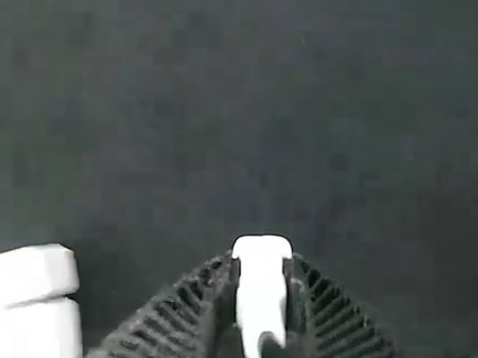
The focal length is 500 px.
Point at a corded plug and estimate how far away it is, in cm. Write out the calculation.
Pixel: (260, 305)
Opposite edges: (236, 302), (286, 302)
Apparent span = 286 − 236 = 50 px
Real span ≈ 1.2 cm
Distance from the camera = focal length × real span / apparent span = 500 × 1.2 / 50 = 12.0 cm
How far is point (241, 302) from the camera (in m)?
0.119
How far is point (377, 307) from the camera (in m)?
0.216
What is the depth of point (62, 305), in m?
0.216
